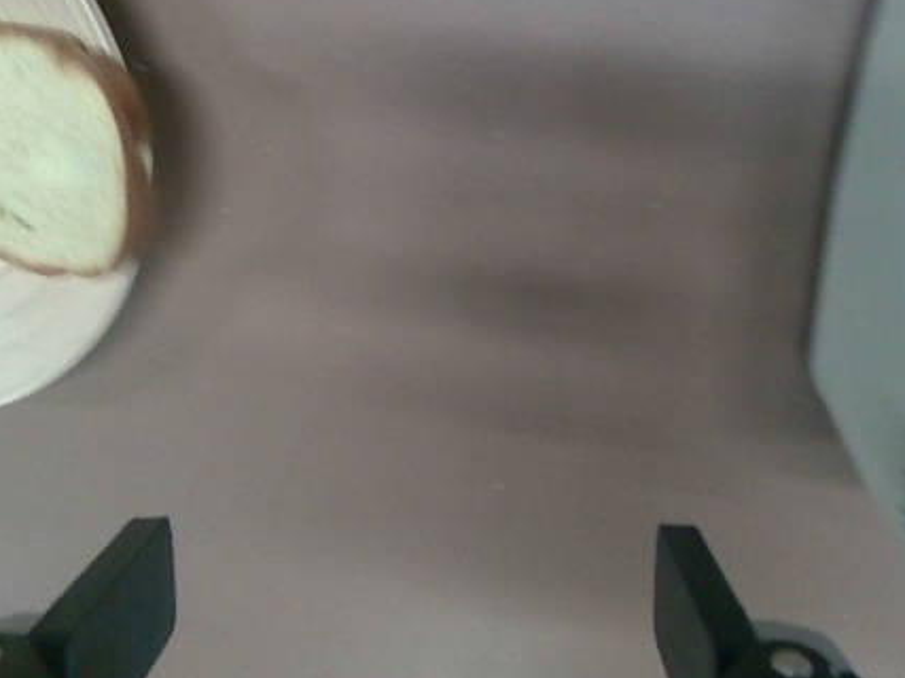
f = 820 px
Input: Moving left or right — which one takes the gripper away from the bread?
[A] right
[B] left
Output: A
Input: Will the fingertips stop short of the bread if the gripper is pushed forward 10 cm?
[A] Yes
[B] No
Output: A
